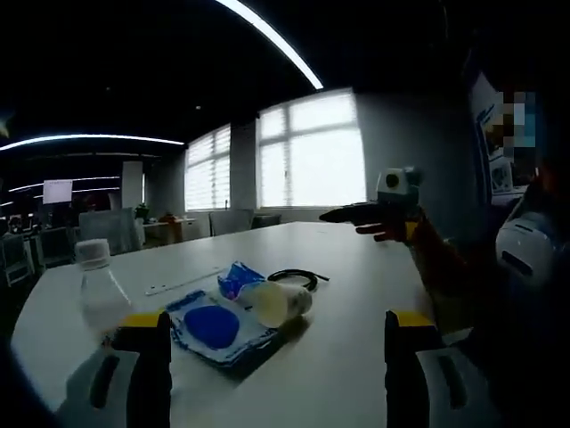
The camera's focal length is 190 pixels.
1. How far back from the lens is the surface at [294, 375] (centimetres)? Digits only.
17.3
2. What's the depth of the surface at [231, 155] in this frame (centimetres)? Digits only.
348.4
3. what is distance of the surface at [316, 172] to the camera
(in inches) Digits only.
102.6
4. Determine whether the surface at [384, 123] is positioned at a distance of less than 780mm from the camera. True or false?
False
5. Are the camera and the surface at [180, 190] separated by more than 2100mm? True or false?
True
